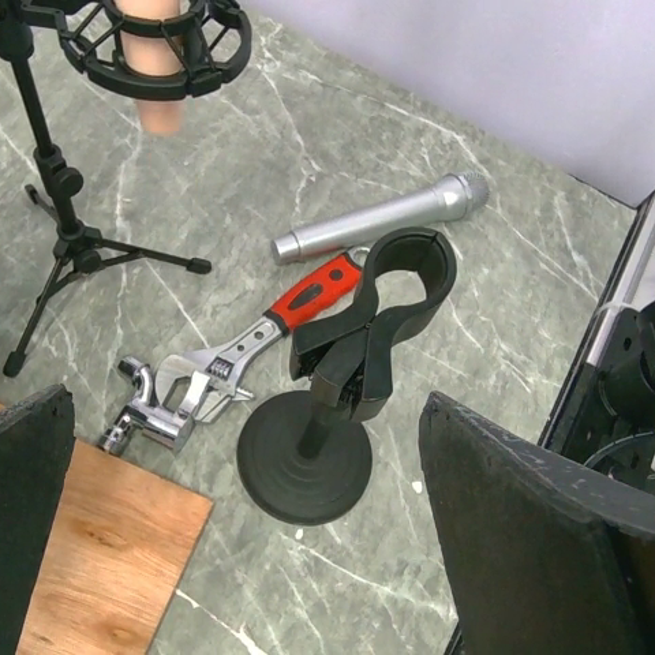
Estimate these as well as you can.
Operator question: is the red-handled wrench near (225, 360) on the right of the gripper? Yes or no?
no
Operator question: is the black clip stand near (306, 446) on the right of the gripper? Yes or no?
yes
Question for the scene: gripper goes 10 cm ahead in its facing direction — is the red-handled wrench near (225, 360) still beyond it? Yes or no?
yes
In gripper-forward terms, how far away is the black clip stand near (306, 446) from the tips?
The black clip stand near (306, 446) is 13.8 cm ahead.
